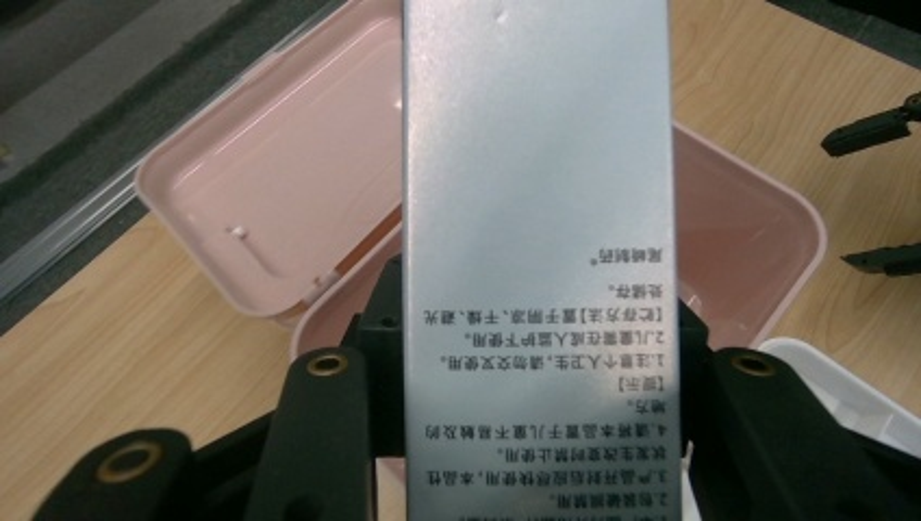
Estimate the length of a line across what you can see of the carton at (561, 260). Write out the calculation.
True size ~ 4.1 cm
Edges: (405, 260), (674, 260)
Apparent size = 674 - 405 = 269 px
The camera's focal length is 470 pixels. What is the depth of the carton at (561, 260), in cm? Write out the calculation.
Distance = focal length * true size / apparent size = 470 * 4.1 / 269 = 7.2 cm
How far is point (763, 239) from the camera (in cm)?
25.3
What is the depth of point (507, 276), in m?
0.071
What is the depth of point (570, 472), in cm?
7.0
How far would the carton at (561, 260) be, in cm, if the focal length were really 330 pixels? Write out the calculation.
Distance = focal length * true size / apparent size = 330 * 4.1 / 269 = 5.0 cm
